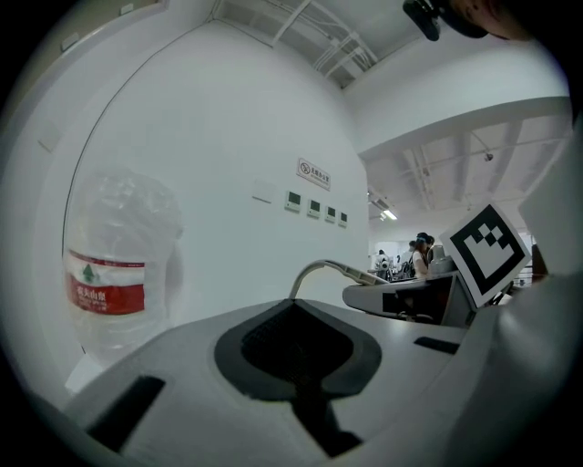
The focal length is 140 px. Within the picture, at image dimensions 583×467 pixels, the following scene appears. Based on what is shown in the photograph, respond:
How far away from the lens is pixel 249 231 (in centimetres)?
51.8

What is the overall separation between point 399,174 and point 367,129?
2.83 meters

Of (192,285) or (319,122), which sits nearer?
(192,285)

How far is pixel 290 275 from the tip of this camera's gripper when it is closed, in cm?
51.5

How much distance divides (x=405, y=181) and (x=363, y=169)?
3.28 m

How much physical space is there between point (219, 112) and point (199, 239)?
56.8 centimetres

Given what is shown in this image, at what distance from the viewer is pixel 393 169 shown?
2830 millimetres

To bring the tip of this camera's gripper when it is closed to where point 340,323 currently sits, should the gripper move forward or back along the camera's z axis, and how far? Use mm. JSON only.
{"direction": "back", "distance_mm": 41}

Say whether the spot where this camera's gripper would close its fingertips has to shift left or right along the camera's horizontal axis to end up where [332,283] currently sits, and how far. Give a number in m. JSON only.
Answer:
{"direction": "right", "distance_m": 0.247}

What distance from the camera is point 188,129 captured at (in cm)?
38.9

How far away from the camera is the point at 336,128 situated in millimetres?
987

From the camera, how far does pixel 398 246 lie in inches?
185.14

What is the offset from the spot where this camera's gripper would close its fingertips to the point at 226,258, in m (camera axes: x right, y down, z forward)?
(-0.234, 0.039, 0.350)

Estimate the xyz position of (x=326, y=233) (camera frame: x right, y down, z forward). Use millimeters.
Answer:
(209, 1, 765)

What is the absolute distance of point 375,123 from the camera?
101.5 cm

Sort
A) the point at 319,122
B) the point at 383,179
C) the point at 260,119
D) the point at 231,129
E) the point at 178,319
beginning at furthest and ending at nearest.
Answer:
1. the point at 383,179
2. the point at 319,122
3. the point at 260,119
4. the point at 231,129
5. the point at 178,319

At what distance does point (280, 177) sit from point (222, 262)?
0.45 m

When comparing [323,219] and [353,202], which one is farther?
[353,202]

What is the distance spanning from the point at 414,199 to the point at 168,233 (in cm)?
564.3

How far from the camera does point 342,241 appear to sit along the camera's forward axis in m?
0.85

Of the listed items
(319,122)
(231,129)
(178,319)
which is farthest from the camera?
(319,122)

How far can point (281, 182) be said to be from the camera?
0.62 meters

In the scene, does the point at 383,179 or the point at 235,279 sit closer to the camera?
the point at 235,279

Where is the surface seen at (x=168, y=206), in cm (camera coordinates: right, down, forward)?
(-25.4, -5.5, 23.1)

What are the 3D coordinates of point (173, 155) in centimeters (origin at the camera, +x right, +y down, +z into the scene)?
(-41.7, -27.8, 36.5)

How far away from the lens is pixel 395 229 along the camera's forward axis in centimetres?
487.0

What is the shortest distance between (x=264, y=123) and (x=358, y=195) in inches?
33.75
